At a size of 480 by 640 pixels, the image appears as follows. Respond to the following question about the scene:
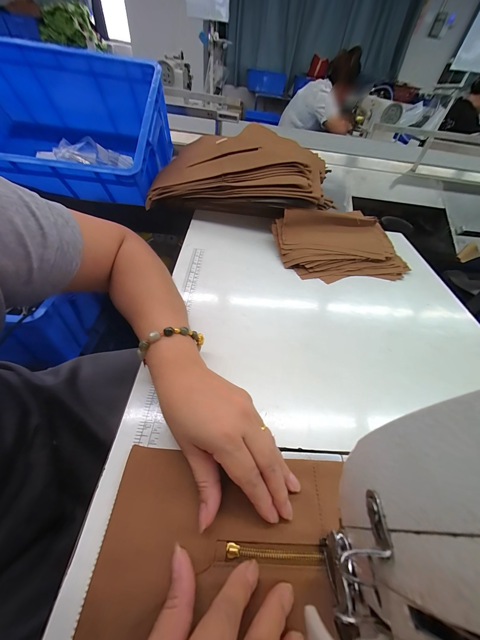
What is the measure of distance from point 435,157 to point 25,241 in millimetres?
1197

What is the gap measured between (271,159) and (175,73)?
1378 millimetres

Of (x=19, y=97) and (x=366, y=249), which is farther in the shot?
(x=19, y=97)

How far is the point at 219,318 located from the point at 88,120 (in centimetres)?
71.7

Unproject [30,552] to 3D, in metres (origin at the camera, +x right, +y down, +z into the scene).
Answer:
(-0.268, 0.297, 0.290)

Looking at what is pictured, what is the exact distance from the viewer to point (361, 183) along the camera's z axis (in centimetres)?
76.6

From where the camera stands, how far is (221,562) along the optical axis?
0.573 feet

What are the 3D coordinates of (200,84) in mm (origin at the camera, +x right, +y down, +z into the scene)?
(-252, -1488, 1432)

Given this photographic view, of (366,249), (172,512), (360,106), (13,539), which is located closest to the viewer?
(172,512)

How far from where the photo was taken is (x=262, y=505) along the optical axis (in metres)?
0.180

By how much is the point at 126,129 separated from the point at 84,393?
2.525 feet

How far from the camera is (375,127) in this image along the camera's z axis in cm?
111.0

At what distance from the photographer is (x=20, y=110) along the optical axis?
649 millimetres

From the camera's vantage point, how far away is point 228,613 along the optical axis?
0.135 m

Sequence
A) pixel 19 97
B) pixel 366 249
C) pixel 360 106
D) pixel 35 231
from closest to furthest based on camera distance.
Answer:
pixel 35 231
pixel 366 249
pixel 19 97
pixel 360 106

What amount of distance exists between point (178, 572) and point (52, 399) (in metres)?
0.312

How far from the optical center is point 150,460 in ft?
0.687

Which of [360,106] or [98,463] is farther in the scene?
[360,106]

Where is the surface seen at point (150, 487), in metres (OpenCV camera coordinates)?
(-0.078, 0.146, 0.197)

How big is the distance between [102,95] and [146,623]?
38.71 inches

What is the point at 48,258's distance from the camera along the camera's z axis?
0.734 ft

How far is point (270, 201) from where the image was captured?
51.6 cm

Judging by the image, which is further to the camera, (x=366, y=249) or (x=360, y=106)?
(x=360, y=106)
